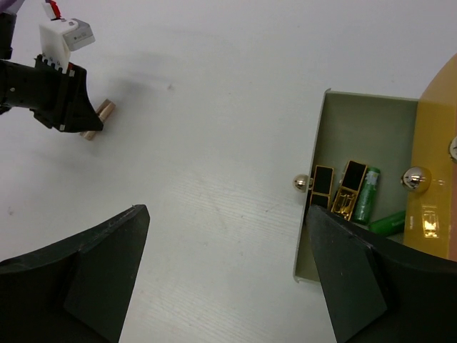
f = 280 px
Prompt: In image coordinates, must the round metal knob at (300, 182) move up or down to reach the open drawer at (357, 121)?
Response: up

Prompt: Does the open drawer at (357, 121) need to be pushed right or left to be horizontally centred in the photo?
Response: left

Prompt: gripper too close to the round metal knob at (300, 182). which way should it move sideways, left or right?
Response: left

